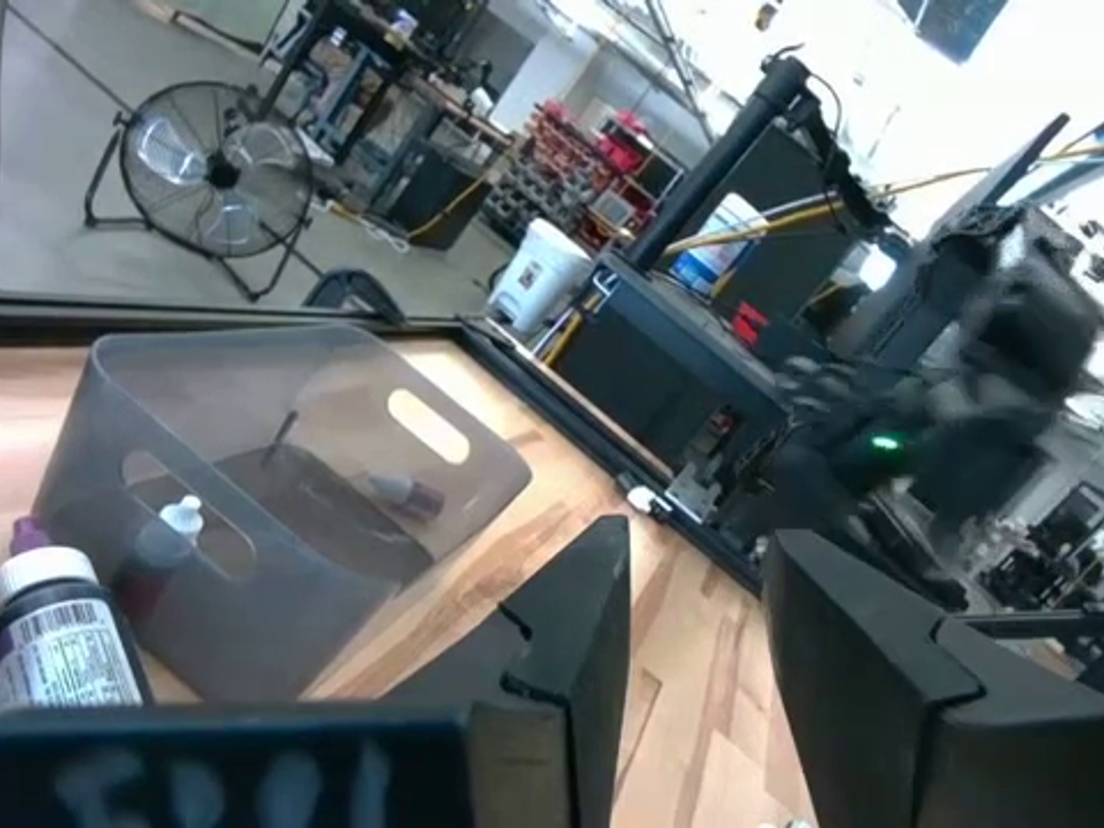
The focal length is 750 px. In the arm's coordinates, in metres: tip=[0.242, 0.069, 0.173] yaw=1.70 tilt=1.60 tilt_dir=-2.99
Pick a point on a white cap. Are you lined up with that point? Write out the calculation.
White cap: at (47, 564)
Spot straight below the gripper: below the picture
Gap right in the picture ≈ -0.117 m
Gap up in the picture ≈ 0.104 m
Picture right, in the arm's axes = (cos(yaw), sin(yaw)) = (cos(1.70), sin(1.70)) = (-0.129, 0.992)
Picture up, in the arm's axes = (-sin(yaw), cos(yaw)) = (-0.992, -0.129)
Move = gap right × picture right + gap up × picture up = -0.117 × (-0.129, 0.992) + 0.104 × (-0.992, -0.129) = (-0.088, -0.129) m
Target = tip + move = (0.242, 0.069) + (-0.088, -0.129) = (0.154, -0.060) m
Distance to move = √((-0.088)² + (-0.129)²) = 0.156 m
Lined up (within 0.02 m)? 0.156 ≥ 0.02, so no
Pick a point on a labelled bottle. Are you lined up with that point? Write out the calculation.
Labelled bottle: at (63, 652)
Spot straight below the gripper: below the picture
Gap right in the picture ≈ -0.093 m
Gap up in the picture ≈ 0.080 m
Picture right, in the arm's axes = (cos(yaw), sin(yaw)) = (cos(1.70), sin(1.70)) = (-0.129, 0.992)
Picture up, in the arm's axes = (-sin(yaw), cos(yaw)) = (-0.992, -0.129)
Move = gap right × picture right + gap up × picture up = -0.093 × (-0.129, 0.992) + 0.080 × (-0.992, -0.129) = (-0.067, -0.103) m
Target = tip + move = (0.242, 0.069) + (-0.067, -0.103) = (0.175, -0.034) m
Distance to move = √((-0.067)² + (-0.103)²) = 0.123 m
Lined up (within 0.02 m)? 0.123 ≥ 0.02, so no
